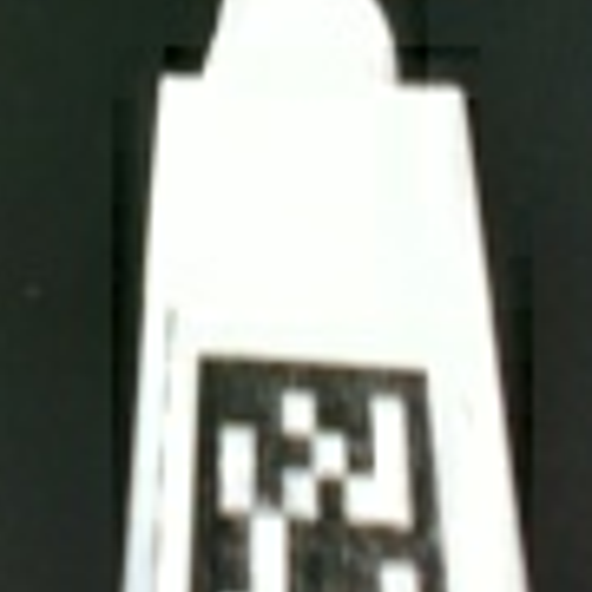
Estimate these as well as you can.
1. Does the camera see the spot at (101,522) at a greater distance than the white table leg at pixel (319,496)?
Yes.
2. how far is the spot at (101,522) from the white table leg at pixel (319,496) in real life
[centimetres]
Approx. 4 cm.
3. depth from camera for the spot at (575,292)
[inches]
Approx. 6 in.
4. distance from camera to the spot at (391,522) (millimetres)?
Approx. 83 mm.
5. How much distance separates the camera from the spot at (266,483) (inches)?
Approx. 3 in.
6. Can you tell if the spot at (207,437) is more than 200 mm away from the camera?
No.
